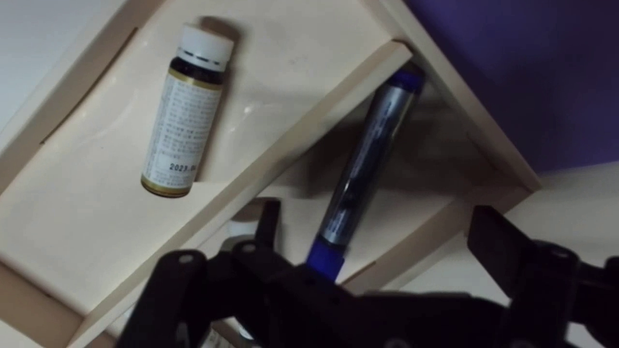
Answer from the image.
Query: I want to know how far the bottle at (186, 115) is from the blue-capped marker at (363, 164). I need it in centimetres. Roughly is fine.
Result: 8 centimetres
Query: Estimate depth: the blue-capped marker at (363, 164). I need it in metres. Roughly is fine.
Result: 0.17 metres
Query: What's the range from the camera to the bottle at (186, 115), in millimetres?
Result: 154 millimetres
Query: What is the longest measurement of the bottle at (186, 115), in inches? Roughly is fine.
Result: 3 inches
